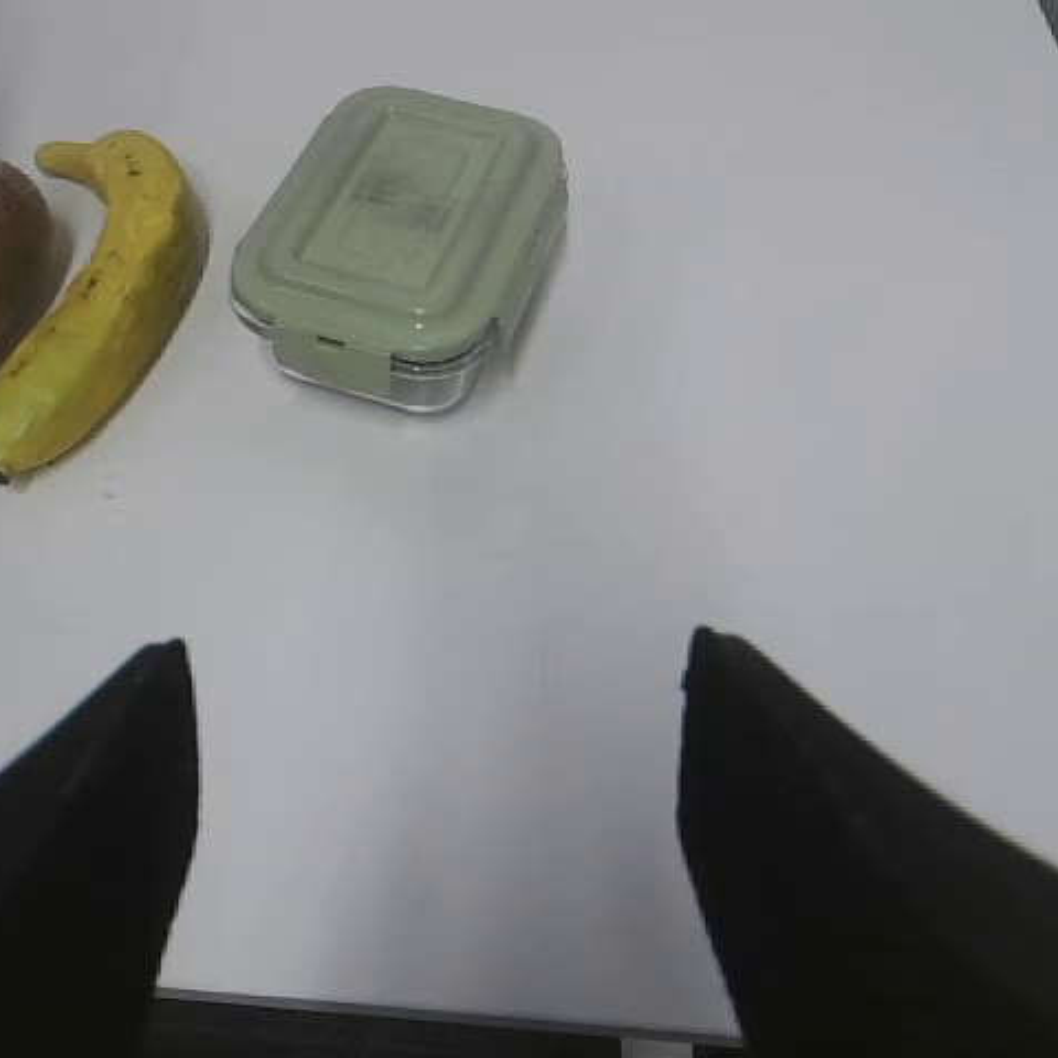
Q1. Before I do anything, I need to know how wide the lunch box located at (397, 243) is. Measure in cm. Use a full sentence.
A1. The real-world width of the lunch box located at (397, 243) is close to 11 centimetres.

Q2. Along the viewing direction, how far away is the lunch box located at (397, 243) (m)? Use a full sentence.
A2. The distance from the camera to the lunch box located at (397, 243) is 0.41 metres.

